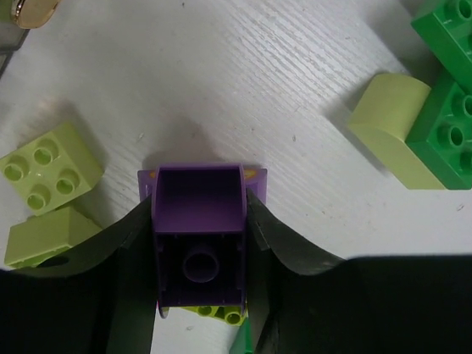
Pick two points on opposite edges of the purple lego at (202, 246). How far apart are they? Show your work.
Actual span ≈ 5.2 cm
Edges: (202, 164), (202, 305)
Span in the image = 305 - 164 = 141 px
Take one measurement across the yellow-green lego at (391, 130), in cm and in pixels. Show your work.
Actual span ≈ 4.9 cm
Edges: (384, 74), (399, 180)
Span in the image = √((399 - 384)² + (180 - 74)²) = 107 px
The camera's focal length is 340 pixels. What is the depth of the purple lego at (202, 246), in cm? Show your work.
Depth = focal length · actual span / span in the image = 340 · 5.2 / 141 = 12.5 cm
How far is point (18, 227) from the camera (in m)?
0.15
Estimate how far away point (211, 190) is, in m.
0.13
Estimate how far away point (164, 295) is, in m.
0.12
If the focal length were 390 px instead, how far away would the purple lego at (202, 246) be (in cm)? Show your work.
Depth = focal length · actual span / span in the image = 390 · 5.2 / 141 = 14.4 cm
